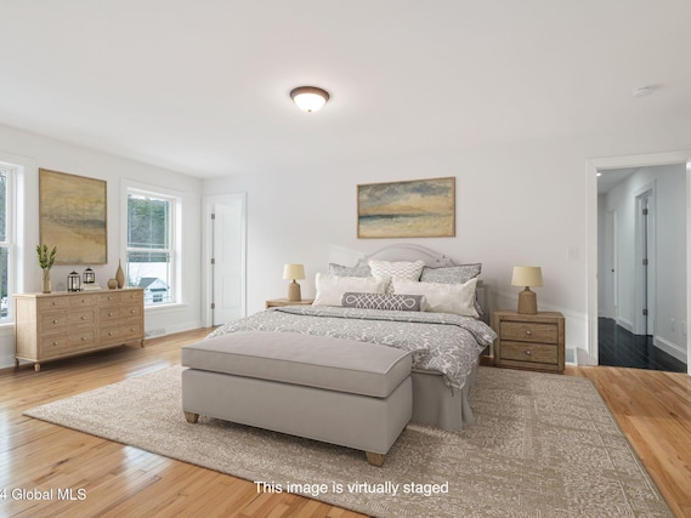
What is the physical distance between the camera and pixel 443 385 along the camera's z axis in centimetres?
237

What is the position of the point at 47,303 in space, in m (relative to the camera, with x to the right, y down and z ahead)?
(-2.85, 0.43, 3.79)

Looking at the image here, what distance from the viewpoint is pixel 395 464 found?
2000 millimetres

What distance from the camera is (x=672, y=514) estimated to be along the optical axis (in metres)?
1.59

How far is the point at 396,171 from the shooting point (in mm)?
4823

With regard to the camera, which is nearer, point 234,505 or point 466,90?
point 234,505

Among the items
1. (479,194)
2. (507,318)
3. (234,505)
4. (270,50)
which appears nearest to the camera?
(234,505)

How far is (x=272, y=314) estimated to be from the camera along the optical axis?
3445 mm

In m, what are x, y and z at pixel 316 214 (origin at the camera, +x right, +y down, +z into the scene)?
(-0.39, -0.61, 5.30)

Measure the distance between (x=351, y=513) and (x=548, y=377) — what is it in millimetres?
2531

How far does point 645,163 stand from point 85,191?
595 centimetres

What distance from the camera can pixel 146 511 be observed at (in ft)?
5.46

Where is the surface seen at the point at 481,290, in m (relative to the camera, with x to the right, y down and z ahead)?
(1.46, 0.34, 4.18)

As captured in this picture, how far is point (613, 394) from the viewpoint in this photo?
3.06 m

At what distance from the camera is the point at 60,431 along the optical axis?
2.44 metres

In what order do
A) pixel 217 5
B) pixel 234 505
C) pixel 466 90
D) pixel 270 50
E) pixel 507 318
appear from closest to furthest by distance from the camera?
pixel 234 505
pixel 217 5
pixel 270 50
pixel 466 90
pixel 507 318

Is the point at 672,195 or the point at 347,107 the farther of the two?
the point at 672,195

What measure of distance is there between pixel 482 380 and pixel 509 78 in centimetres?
242

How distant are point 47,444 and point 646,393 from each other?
4.19 m

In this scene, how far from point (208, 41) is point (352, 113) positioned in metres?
1.44

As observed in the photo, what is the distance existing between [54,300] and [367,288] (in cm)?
307

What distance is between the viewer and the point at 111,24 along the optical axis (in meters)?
2.19

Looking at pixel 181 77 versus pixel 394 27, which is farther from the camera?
pixel 181 77
